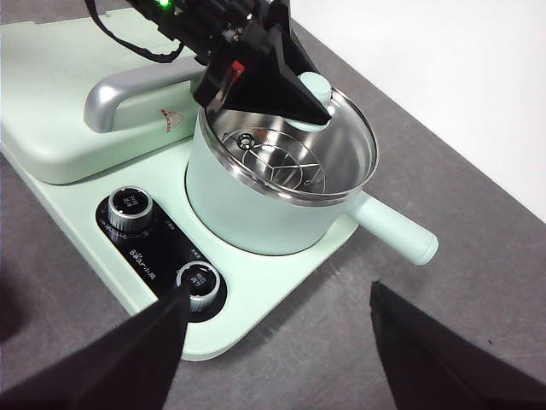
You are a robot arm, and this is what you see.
| the lid at (341,128) vertical misalignment, end effector frame | Up 8 millimetres |
| left or right the small steamer at (257,209) | Left |
| the lid at (341,128) left/right of gripper | Right |
| the lid at (341,128) distance from viewpoint | 356 millimetres |
